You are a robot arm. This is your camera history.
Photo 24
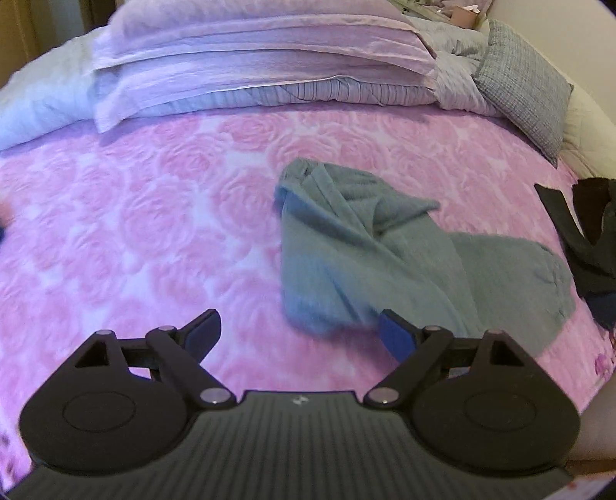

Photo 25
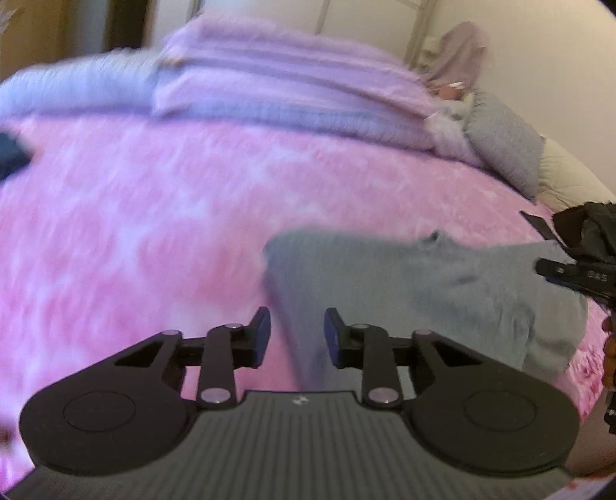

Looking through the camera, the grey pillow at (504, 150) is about thirty-four inches away.
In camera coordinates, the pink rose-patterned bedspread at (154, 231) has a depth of twelve inches.
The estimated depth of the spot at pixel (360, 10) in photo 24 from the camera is seventeen inches.
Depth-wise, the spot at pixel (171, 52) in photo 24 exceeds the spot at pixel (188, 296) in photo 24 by two inches.
